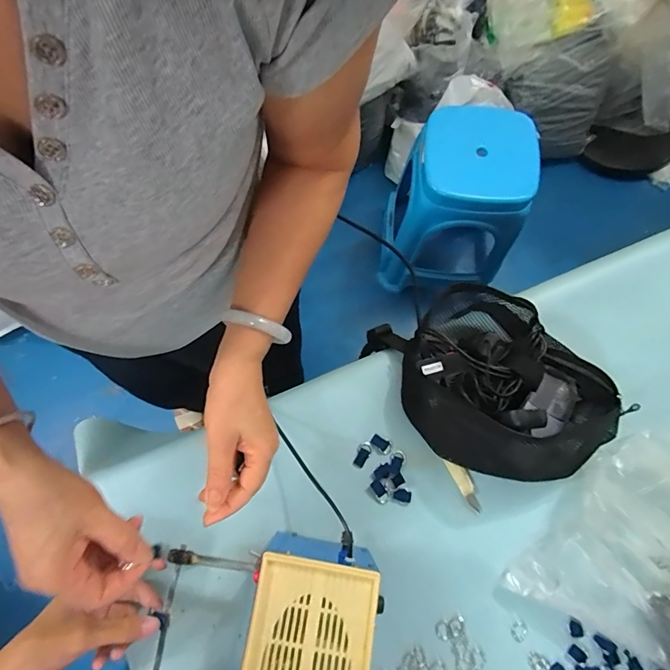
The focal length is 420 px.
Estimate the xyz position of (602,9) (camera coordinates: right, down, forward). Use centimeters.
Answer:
(68.5, -83.4, 109.3)

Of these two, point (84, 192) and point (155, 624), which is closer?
point (84, 192)

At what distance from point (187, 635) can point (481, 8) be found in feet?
5.15

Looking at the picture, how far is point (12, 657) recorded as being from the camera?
361mm

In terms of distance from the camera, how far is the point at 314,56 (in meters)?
0.23

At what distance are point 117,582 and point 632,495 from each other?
0.55m

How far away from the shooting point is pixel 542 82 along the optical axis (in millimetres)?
1178

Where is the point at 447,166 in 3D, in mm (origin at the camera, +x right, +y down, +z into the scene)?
(261, -392, 981)

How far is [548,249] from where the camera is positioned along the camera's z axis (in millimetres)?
1365

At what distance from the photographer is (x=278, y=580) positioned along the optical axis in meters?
0.37

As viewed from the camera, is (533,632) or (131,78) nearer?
(131,78)

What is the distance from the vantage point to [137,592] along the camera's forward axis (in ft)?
1.44

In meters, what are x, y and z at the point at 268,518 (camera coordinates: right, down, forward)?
(-0.080, 0.222, 0.496)

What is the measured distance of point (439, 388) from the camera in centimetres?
47.9

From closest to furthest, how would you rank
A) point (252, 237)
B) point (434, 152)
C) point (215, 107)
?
point (215, 107) < point (252, 237) < point (434, 152)

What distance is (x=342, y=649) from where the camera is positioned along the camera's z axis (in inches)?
14.20

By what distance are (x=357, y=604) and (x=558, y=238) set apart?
1.34 metres

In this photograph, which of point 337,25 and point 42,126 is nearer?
point 42,126

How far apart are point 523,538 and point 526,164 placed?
2.690ft

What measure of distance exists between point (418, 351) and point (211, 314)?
25.5 centimetres

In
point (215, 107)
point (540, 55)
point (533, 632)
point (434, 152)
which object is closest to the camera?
point (215, 107)

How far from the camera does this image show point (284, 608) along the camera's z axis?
1.212 ft

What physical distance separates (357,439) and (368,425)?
0.075 ft
